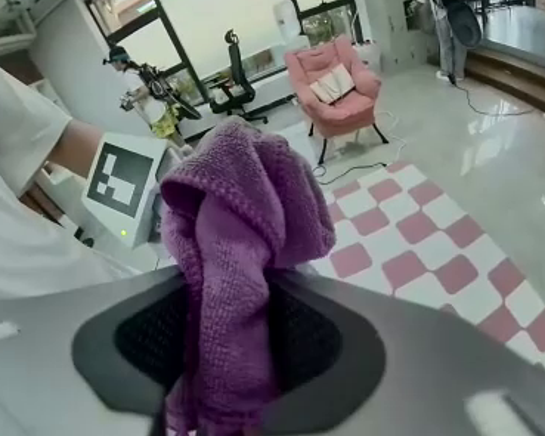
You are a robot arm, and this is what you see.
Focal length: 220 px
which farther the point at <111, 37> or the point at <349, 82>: point at <111, 37>
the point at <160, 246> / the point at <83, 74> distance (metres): 3.84
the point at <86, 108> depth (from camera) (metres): 2.44
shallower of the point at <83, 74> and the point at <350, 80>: point at <350, 80>
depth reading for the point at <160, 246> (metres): 0.19
